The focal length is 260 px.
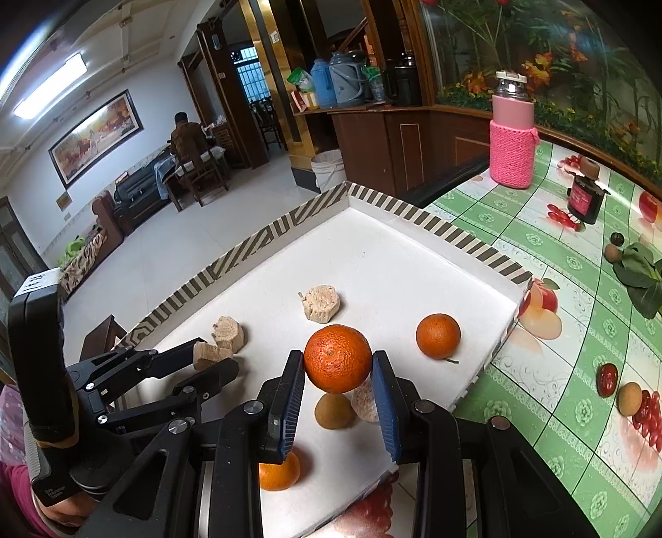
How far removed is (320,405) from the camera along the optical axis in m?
0.145

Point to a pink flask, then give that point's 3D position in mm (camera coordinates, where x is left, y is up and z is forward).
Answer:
(512, 142), at (-255, 215, 248)

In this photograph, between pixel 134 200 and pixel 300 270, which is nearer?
pixel 300 270

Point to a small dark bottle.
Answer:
(584, 196)

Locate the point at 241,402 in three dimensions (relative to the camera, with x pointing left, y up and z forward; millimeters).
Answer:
(69, -81, 172)

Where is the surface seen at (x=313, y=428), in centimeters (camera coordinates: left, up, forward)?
(1.3, -8.8, 15.2)

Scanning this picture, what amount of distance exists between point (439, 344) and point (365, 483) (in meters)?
0.100

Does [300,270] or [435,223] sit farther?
[300,270]

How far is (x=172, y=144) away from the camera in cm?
212.2

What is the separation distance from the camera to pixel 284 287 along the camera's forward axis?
23.6 centimetres

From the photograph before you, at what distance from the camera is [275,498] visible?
4.81 inches

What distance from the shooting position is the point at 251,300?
9.18 inches

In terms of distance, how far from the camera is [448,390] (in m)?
0.151

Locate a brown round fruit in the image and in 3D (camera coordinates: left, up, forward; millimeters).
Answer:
(333, 411), at (0, -70, 141)

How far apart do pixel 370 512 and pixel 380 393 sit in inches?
3.73

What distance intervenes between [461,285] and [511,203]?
19.7cm

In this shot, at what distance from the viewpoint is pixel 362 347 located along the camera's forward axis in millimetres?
112

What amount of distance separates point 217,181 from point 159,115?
7.356ft

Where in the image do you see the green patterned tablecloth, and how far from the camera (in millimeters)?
(538,372), 139 millimeters

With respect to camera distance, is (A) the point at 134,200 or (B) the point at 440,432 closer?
(B) the point at 440,432

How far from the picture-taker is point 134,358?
144 millimetres
